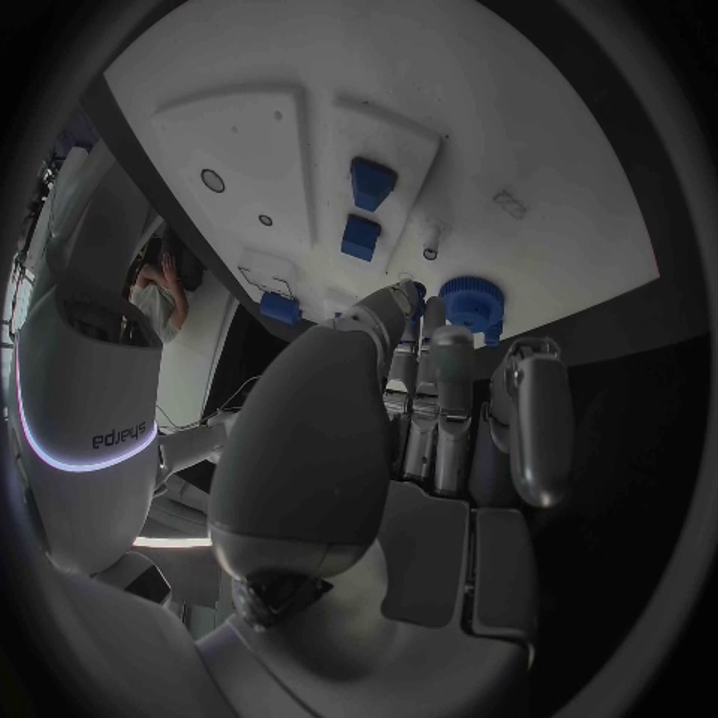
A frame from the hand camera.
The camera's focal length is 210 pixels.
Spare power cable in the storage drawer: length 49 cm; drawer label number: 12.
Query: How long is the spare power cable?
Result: The spare power cable is 49 cm long.
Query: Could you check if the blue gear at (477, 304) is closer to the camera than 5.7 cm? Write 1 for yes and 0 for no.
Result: 0
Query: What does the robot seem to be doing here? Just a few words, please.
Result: Handling blue parts on a white board
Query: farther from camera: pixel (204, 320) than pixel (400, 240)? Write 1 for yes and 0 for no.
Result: 1
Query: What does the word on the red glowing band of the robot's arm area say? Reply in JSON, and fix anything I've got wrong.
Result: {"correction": "the glowing band is whitish-purple, not red, and the word is printed above it", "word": "sharpa"}
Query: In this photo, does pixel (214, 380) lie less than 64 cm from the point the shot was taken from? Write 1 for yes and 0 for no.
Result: 0
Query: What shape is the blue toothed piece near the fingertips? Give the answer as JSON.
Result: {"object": "blue toothed piece", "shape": "round"}
